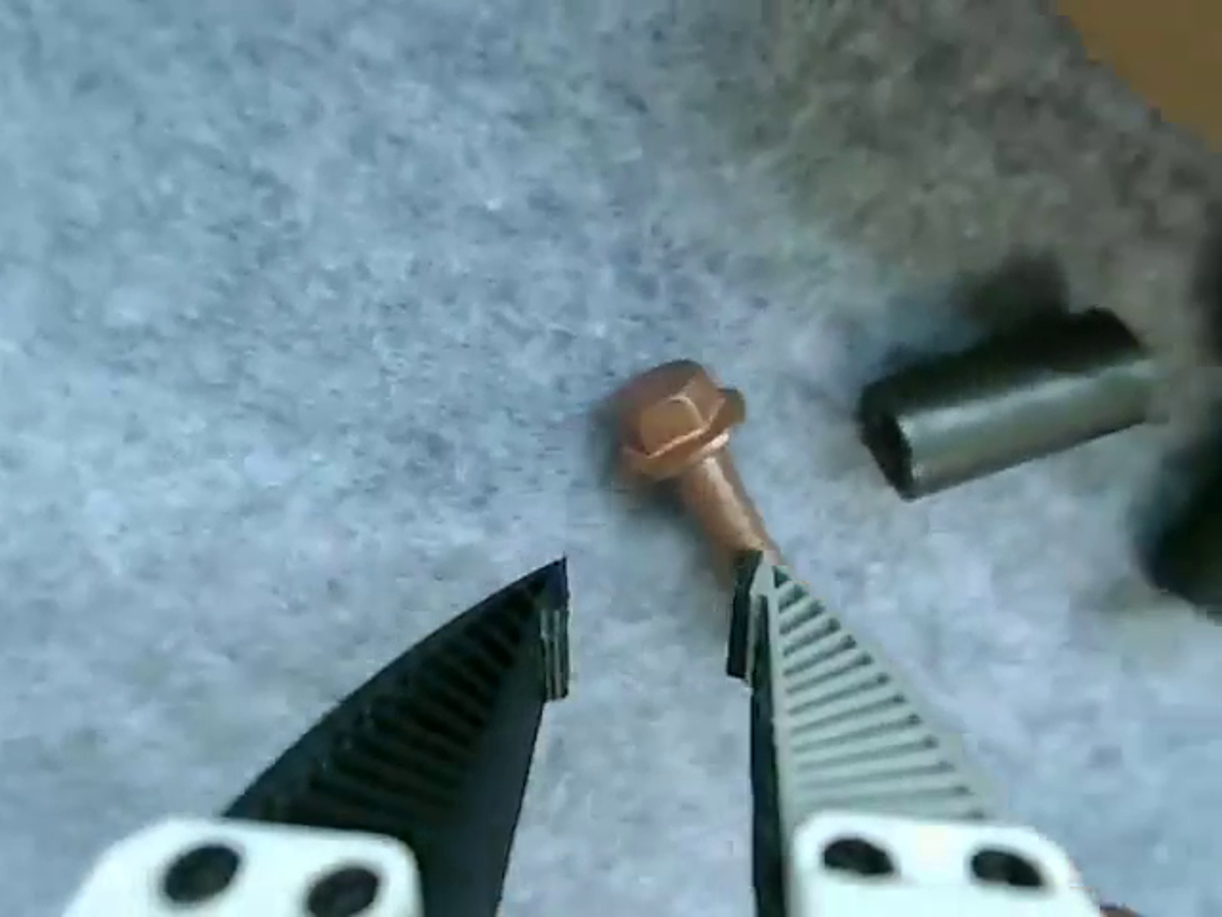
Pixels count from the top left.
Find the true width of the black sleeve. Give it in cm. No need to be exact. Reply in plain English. Around 2 centimeters, I'd say.
